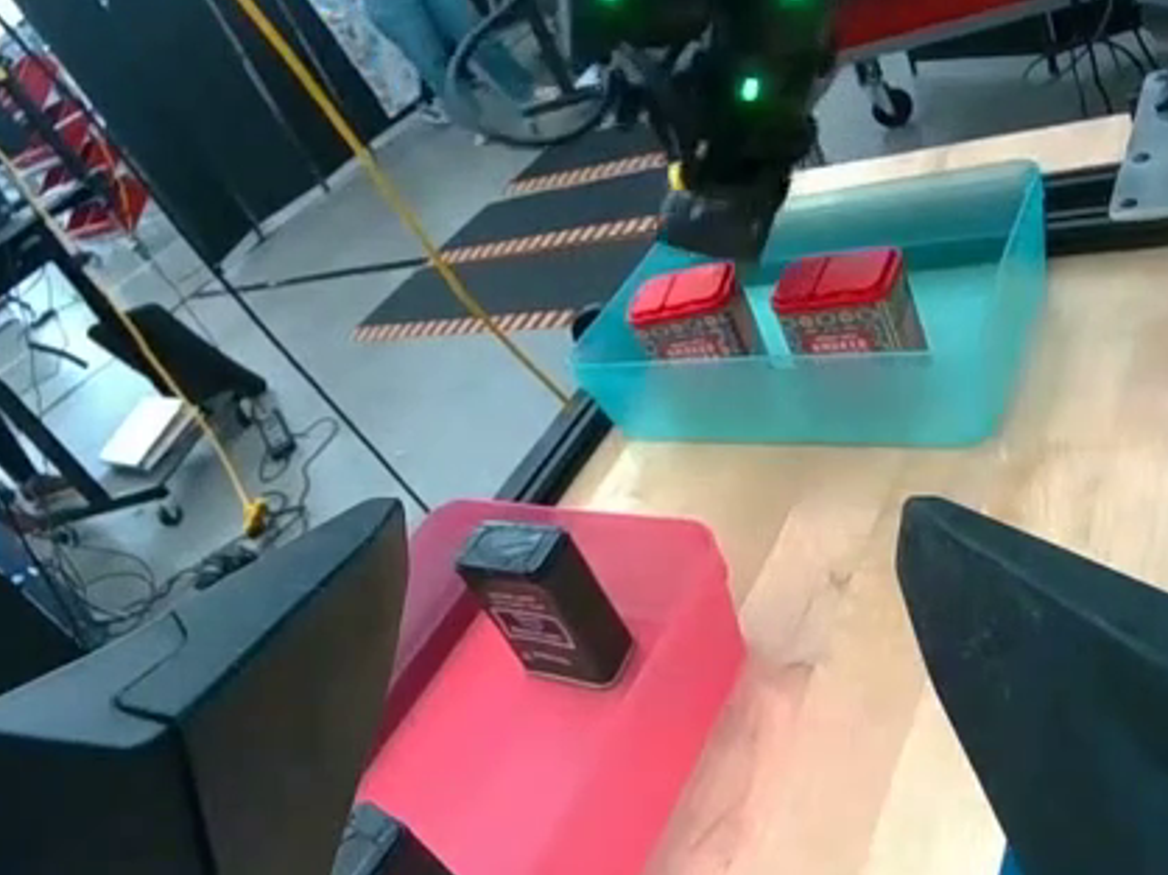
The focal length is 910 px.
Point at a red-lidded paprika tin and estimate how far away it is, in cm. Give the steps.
Location: (845, 306)
Edges: (772, 307), (911, 297)
Span in pixels = √((911 − 772)² + (307 − 297)²) = 139 px
Real span ≈ 7.3 cm
Depth = focal length × real span ÷ span in pixels = 910 × 7.3 ÷ 139 = 47.8 cm
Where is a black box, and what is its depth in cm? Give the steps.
Location: (521, 566)
Edges: (491, 523), (606, 684)
Span in pixels = √((606 − 491)² + (684 − 523)²) = 198 px
Real span ≈ 9.5 cm
Depth = focal length × real span ÷ span in pixels = 910 × 9.5 ÷ 198 = 43.7 cm
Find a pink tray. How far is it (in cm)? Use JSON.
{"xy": [529, 770], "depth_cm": 41.8}
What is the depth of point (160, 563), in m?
2.75
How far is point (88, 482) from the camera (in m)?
2.99
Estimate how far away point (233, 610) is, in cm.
7.4
